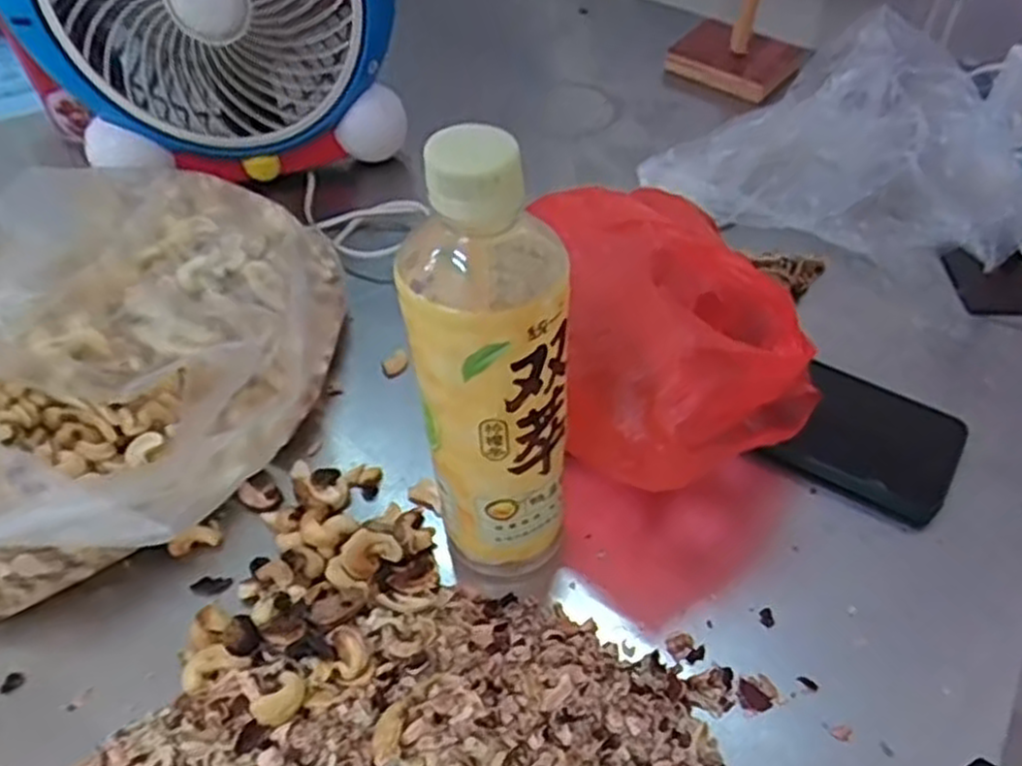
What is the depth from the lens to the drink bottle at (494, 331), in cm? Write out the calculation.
Edges: (482, 123), (482, 593)
Actual size across the view ~ 19.6 cm
Size in the image = 593 - 123 = 470 px
Focal length ~ 770 px
Distance = focal length * actual size / size in the image = 770 * 19.6 / 470 = 32.1 cm
